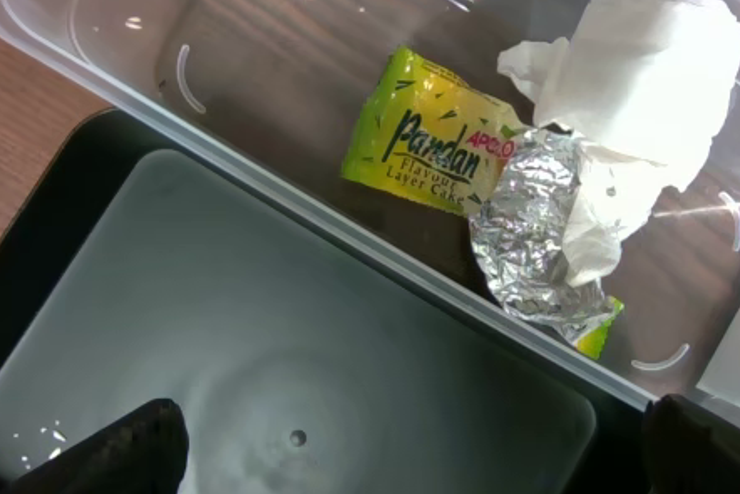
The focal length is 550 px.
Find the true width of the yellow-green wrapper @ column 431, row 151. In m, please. Looks like 0.066 m.
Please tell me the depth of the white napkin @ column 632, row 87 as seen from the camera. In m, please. It's about 0.201 m away.
